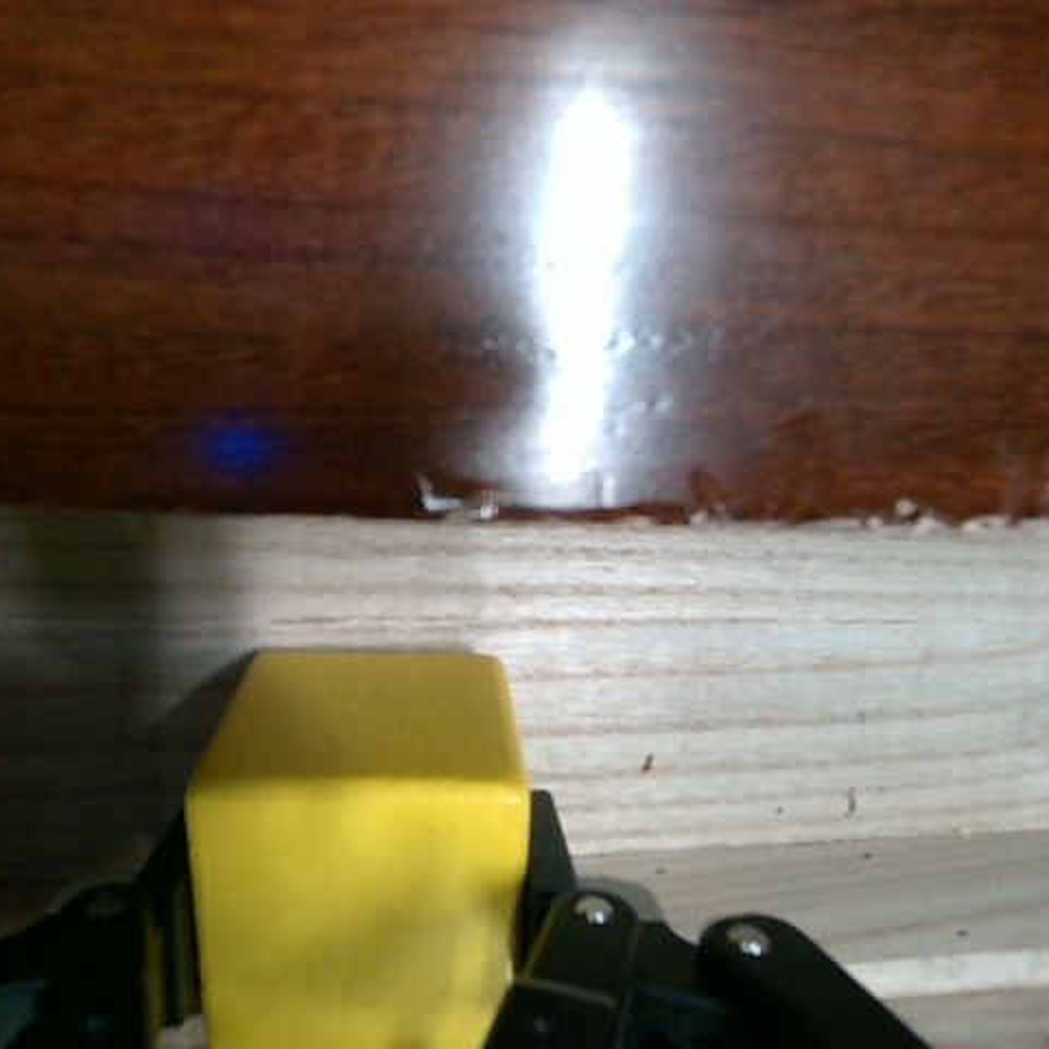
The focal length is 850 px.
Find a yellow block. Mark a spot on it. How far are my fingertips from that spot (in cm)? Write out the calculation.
Where the fingertips would meet: pixel (378, 835), depth ≈ 16.4 cm
Yellow block: pixel (357, 803), depth ≈ 12.1 cm
Ahead = object depth - fingertip depth = 12.1 - 16.4 = -4.3 cm
Right of the fingertips ≈ 0.0 cm
Down from the fingertips ≈ -2.0 cm
Straight-line distance = √(ahead² + right² + down²) = √((-4.3)² + 0.0² + (-2.0)²) = 4.7 cm
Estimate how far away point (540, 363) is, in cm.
9.0
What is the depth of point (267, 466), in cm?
8.8
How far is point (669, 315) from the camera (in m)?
0.091
